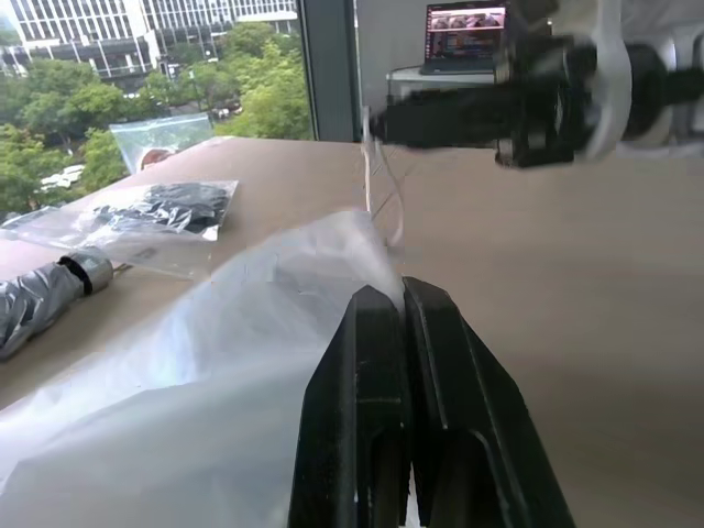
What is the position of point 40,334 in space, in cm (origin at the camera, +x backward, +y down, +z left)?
(-31.4, 4.9, 23.0)

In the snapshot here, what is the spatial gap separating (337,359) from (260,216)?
1.356 feet

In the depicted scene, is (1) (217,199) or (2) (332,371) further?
(1) (217,199)

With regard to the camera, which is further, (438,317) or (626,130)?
(626,130)

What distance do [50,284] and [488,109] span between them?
1.023 ft

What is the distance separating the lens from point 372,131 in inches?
8.65

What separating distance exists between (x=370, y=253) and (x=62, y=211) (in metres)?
0.51

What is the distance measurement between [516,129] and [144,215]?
0.36 meters

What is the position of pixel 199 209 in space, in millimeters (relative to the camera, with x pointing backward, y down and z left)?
(-442, -61, 157)

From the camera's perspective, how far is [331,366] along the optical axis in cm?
6.8

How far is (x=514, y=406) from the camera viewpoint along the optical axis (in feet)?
0.20

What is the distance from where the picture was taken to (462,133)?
0.666 feet

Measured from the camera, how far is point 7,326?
275mm

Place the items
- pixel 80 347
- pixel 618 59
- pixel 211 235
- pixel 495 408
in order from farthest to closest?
pixel 211 235
pixel 80 347
pixel 618 59
pixel 495 408

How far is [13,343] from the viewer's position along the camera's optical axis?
279mm

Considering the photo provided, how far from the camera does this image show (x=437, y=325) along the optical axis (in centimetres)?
7.3

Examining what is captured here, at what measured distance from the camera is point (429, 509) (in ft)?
0.21

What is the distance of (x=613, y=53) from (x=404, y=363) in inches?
7.39

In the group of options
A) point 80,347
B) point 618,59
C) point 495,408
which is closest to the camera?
point 495,408

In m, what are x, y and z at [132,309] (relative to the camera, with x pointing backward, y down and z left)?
(-0.338, 0.032, 0.173)

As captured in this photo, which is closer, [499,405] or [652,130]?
[499,405]

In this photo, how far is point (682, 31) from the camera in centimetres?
18.9
